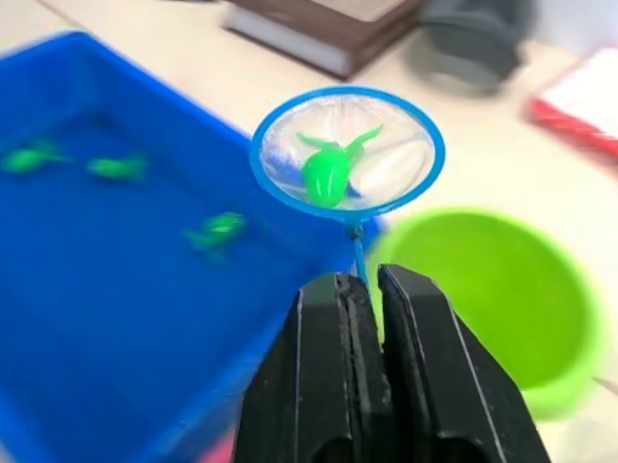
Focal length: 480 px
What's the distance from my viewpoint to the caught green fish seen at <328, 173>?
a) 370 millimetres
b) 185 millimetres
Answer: b
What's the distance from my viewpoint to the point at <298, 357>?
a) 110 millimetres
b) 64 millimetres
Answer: b
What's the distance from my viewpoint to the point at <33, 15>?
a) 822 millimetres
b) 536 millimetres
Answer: b
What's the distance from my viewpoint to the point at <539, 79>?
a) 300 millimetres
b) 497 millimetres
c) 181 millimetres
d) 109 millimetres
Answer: b
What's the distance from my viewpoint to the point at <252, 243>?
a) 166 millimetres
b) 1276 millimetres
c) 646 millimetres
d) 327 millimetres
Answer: d
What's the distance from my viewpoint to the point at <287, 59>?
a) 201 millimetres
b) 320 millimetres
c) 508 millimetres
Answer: c
